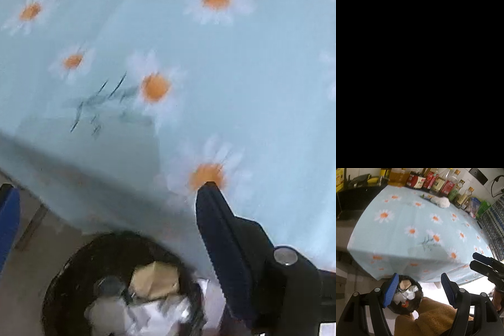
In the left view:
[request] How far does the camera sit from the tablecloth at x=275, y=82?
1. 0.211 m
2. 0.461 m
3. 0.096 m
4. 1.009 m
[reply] 1
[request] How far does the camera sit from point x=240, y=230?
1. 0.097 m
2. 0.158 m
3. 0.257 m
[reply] 1
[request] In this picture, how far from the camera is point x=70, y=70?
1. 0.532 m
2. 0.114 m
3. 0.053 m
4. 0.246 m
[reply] 4
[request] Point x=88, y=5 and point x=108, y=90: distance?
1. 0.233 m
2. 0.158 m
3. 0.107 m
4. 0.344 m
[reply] 3
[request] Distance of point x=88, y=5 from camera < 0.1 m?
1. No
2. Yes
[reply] 1
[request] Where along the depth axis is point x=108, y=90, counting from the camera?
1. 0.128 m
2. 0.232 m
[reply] 2
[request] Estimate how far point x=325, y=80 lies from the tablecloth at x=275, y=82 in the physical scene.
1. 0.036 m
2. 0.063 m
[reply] 1
